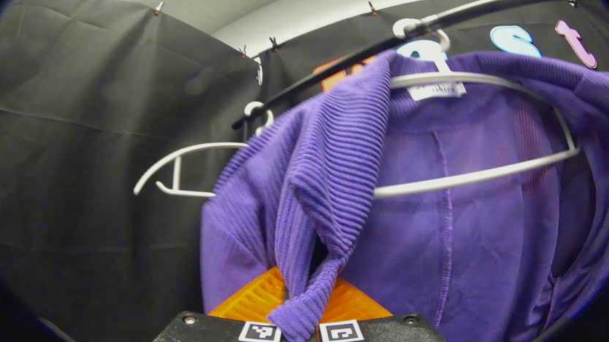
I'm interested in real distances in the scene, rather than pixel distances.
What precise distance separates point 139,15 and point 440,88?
1033mm

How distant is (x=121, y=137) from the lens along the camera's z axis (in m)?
0.51

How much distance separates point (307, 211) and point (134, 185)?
64.8 cm

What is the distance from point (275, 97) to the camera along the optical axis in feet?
1.17

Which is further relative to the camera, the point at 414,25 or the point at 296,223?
the point at 414,25

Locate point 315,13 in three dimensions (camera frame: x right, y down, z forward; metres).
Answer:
(0.095, -1.434, 1.468)

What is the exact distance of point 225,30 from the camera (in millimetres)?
2015

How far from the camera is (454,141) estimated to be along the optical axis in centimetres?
16.0

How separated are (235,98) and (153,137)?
455mm

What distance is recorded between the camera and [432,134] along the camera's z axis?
0.17 metres

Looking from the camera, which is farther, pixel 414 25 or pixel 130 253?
pixel 130 253

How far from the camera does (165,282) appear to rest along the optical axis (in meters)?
0.53

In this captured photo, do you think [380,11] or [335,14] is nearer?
[380,11]

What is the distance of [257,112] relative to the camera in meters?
0.40

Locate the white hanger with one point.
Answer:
(479, 176)

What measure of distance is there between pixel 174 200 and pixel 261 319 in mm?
678

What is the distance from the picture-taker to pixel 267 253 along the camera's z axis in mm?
135

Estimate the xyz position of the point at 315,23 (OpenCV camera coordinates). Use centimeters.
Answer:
(8.6, -129.3, 146.5)
